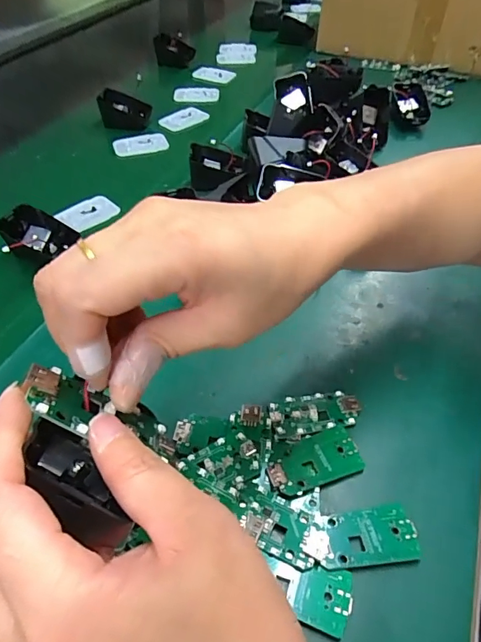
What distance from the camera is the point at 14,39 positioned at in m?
0.875

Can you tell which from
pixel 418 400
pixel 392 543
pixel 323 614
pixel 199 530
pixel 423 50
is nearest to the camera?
pixel 199 530

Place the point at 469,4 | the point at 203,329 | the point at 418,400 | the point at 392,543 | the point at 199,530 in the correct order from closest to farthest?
the point at 199,530 < the point at 203,329 < the point at 392,543 < the point at 418,400 < the point at 469,4

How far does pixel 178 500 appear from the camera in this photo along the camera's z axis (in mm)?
137

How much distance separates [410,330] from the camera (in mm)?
374

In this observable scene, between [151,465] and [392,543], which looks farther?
[392,543]

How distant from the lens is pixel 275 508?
10.27 inches

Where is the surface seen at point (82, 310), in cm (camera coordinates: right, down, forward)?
(-5.0, -0.3, 13.7)

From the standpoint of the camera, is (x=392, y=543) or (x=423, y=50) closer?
(x=392, y=543)

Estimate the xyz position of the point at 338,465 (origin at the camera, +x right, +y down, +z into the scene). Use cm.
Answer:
(6.4, 9.4, 28.3)

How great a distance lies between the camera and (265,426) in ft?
0.971

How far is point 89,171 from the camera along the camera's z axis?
21.73 inches

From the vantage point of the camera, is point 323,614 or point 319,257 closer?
point 319,257

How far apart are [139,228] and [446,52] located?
37.27 inches

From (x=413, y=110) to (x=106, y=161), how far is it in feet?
1.396

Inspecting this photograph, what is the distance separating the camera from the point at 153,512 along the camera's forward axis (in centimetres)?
13.4

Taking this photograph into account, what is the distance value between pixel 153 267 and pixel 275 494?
18.3cm

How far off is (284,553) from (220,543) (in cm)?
13.9

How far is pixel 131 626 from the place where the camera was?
0.347ft

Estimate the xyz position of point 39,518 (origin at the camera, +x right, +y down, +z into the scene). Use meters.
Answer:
(-0.054, 0.054, 0.118)

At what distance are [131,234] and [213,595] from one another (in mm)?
111

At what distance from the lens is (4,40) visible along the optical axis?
85.4 cm
